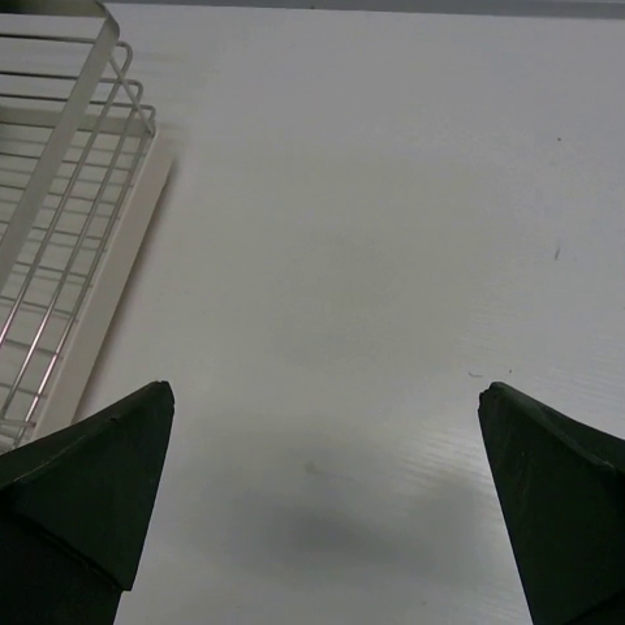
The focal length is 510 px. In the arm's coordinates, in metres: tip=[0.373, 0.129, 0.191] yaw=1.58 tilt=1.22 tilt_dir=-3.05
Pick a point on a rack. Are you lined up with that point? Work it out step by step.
Rack: at (31, 208)
Where the gripper would land, going straight down: (396, 457)
Offset right in the picture ≈ -0.191 m
Offset up in the picture ≈ 0.132 m
Picture right, in the arm's axes = (cos(yaw), sin(yaw)) = (cos(1.58), sin(1.58)) = (-0.009, 1.000)
Picture up, in the arm's axes = (-sin(yaw), cos(yaw)) = (-1.000, -0.009)
Move = offset right × picture right + offset up × picture up = -0.191 × (-0.009, 1.000) + 0.132 × (-1.000, -0.009) = (-0.130, -0.192) m
Goal = tip + move = (0.373, 0.129) + (-0.130, -0.192) = (0.243, -0.063) m
Length of the move = √((-0.130)² + (-0.192)²) = 0.232 m
Lined up (within 0.02 m)? 0.232 ≥ 0.02, so no
